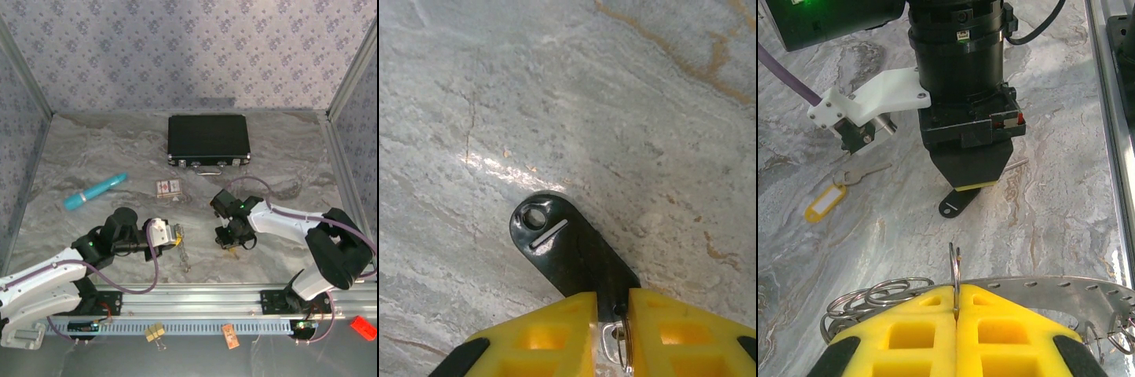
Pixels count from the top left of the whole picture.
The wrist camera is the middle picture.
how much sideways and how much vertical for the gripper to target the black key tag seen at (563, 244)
Left by 0.6 inches, up by 0.7 inches
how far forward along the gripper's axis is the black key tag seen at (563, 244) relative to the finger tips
0.2 inches
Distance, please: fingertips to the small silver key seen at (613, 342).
0.8 inches
